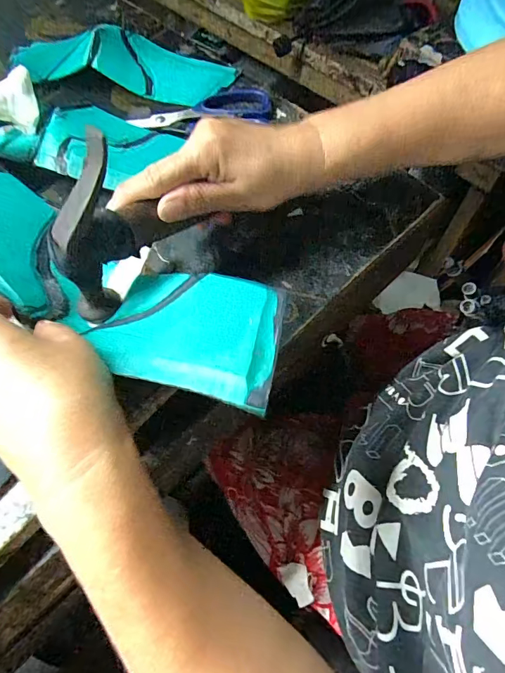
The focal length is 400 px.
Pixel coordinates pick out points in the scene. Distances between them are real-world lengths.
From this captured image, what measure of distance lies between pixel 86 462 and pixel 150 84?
42.3 centimetres

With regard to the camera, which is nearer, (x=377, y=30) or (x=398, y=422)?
(x=398, y=422)

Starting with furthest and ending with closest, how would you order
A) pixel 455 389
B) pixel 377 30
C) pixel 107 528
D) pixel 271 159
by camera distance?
pixel 377 30
pixel 455 389
pixel 271 159
pixel 107 528

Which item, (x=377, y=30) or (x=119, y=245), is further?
(x=377, y=30)

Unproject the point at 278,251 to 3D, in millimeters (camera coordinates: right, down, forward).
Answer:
(21, -70, 332)

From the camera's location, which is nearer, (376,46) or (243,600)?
(243,600)

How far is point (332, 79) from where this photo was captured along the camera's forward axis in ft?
3.054

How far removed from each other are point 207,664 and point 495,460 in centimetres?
17.3

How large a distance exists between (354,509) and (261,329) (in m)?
0.197

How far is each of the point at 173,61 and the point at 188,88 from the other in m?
0.045

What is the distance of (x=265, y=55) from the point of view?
3.395ft

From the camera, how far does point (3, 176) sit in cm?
31.1

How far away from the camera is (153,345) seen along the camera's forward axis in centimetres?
22.5

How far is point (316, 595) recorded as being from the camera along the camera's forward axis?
362mm

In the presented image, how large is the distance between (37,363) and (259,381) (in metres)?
0.104

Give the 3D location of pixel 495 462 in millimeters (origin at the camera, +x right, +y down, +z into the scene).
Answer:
(131, 68, 216)

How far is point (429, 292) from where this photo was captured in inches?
40.62

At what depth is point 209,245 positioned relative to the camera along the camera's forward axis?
33.5 centimetres

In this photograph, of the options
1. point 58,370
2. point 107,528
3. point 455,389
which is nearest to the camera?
point 107,528

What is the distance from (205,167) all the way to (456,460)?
0.826ft

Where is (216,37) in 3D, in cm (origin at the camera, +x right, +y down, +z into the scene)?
(-10.7, -89.4, 120.3)

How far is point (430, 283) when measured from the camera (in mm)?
1015

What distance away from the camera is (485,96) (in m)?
0.261
